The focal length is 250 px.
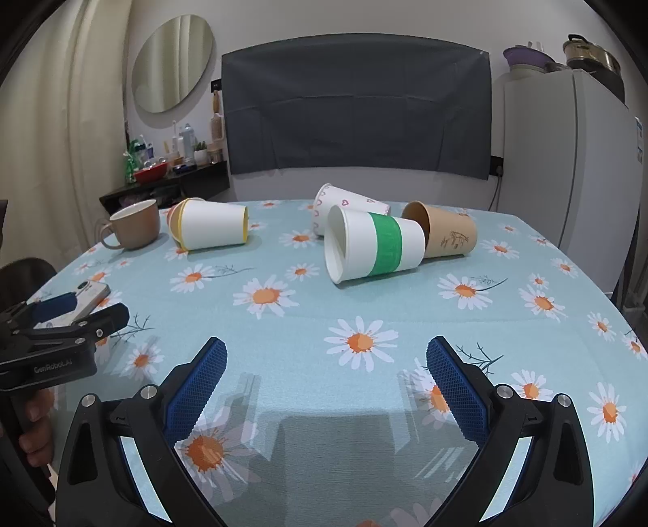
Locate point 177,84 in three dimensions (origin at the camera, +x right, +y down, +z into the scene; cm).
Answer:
(-71.7, -91.4, 81.5)

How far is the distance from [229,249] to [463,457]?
33.9 cm

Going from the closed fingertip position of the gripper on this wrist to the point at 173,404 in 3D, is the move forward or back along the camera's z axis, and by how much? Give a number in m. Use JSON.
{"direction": "back", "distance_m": 0.068}

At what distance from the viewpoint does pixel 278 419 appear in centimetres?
12.6

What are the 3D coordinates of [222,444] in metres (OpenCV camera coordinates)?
(-0.057, 0.100, 0.108)

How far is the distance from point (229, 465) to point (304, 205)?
1.501 feet

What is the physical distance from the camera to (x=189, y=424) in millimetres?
67

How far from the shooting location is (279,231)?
374 mm

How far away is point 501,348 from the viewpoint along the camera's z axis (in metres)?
0.156

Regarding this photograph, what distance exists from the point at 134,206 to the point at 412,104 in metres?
0.967

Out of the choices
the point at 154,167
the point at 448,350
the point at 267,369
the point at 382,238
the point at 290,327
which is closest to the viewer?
the point at 448,350

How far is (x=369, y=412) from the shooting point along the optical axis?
0.421ft

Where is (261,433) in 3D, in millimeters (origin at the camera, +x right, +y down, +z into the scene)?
(-35, 94, 117)

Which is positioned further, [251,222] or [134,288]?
[251,222]

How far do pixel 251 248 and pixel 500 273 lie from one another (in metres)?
0.326

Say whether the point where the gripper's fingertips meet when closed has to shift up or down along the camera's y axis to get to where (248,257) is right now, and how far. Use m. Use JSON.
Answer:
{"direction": "up", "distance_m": 0.052}

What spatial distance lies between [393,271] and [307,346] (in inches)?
5.23

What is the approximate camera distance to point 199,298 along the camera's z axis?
23.1 centimetres

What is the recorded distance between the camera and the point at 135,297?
0.231 m

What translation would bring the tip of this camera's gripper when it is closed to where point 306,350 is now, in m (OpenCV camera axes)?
(-0.013, 0.022, 0.046)

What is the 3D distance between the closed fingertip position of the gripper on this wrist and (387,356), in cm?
6.3

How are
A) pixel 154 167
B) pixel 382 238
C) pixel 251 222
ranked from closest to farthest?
pixel 382 238 < pixel 251 222 < pixel 154 167

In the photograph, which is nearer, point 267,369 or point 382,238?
point 267,369

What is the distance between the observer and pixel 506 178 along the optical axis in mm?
792

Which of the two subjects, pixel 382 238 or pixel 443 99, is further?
pixel 443 99

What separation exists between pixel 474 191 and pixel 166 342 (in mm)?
1138

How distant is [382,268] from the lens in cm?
23.2
